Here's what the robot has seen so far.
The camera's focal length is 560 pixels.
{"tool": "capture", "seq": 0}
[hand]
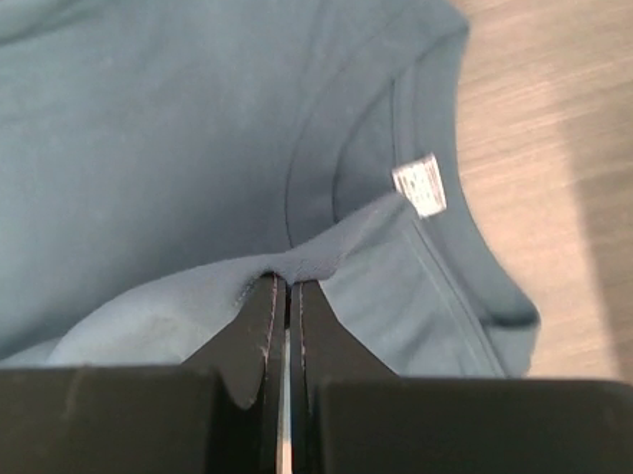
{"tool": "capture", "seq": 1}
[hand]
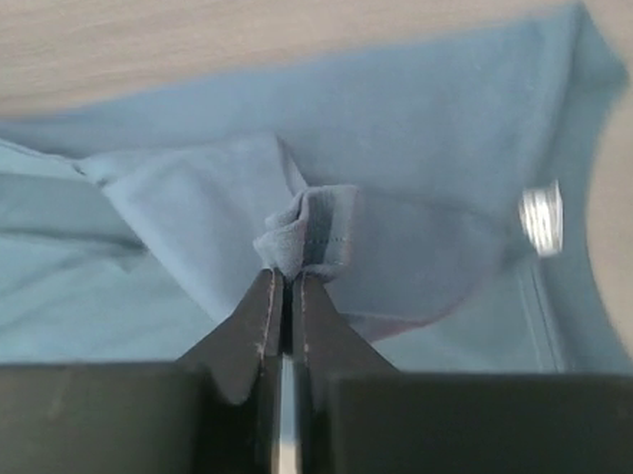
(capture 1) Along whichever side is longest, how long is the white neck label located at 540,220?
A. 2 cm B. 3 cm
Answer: B
